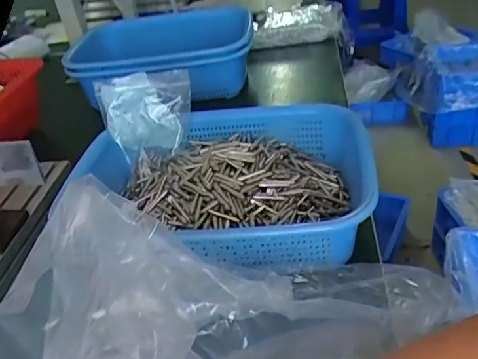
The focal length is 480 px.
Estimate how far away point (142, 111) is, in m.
0.52
